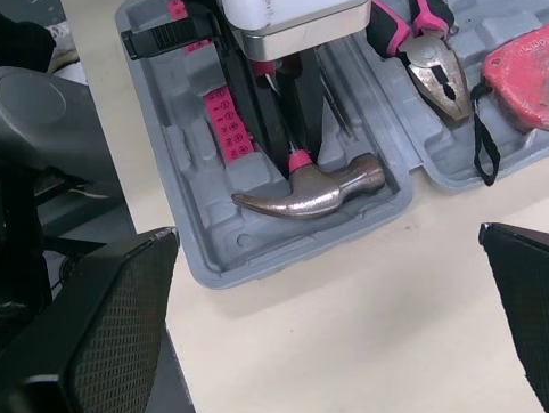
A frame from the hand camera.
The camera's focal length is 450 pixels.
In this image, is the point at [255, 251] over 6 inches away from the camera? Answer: Yes
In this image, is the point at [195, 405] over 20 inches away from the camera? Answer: No
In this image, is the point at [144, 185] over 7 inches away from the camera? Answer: Yes
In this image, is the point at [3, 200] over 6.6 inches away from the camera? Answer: Yes
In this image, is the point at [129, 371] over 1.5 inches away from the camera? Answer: Yes
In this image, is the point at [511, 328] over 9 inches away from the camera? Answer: No
